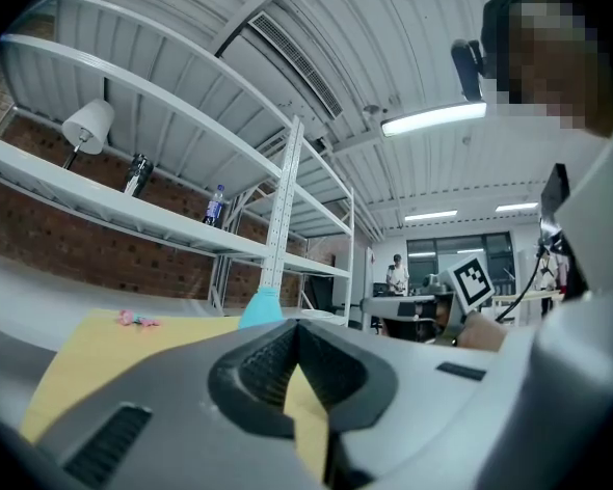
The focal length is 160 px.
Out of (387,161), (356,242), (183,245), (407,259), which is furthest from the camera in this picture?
(407,259)

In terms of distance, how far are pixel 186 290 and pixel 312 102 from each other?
2069 millimetres

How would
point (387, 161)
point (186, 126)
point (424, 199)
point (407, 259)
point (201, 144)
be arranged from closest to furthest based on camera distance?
point (186, 126)
point (201, 144)
point (387, 161)
point (424, 199)
point (407, 259)

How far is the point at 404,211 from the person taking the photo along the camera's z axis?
3634 millimetres

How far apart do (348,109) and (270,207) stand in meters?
1.618

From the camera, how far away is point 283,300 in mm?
1642

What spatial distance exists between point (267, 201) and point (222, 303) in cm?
82.6

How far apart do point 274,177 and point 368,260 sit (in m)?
1.985

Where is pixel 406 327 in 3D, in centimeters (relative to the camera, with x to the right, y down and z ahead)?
(14.8, 12.1, 19.5)

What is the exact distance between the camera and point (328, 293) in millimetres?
2065

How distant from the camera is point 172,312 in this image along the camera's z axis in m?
0.566

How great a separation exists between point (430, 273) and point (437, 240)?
3.631 ft

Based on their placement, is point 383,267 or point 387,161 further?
point 383,267

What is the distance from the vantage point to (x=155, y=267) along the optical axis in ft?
2.424

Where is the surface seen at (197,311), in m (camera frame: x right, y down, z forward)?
(-0.572, 0.360, 0.691)

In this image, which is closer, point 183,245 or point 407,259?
point 183,245

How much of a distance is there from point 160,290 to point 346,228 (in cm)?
155.3

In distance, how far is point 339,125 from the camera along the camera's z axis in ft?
5.824

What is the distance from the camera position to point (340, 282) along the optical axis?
239.4cm

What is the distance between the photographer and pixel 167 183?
0.808 metres

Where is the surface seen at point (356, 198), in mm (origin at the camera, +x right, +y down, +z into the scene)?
(942, -859, 2794)

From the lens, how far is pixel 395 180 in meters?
2.688

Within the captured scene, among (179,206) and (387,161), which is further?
(387,161)
